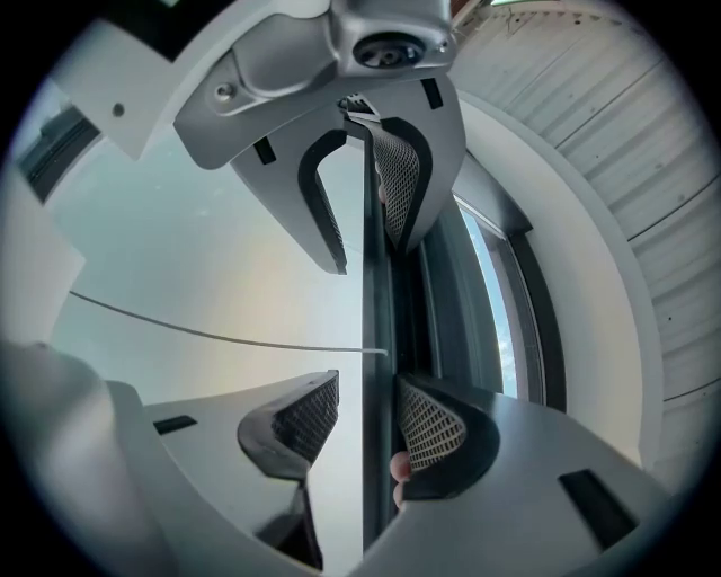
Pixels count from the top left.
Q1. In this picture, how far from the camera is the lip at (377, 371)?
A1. 0.104 metres

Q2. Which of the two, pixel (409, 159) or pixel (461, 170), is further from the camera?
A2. Pixel (461, 170)

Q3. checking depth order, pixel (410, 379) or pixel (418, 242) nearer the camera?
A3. Pixel (410, 379)

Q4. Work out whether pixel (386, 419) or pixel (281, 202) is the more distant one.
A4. Pixel (386, 419)

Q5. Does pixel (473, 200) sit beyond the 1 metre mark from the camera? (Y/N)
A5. N

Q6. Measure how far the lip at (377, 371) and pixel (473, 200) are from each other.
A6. 0.605 metres

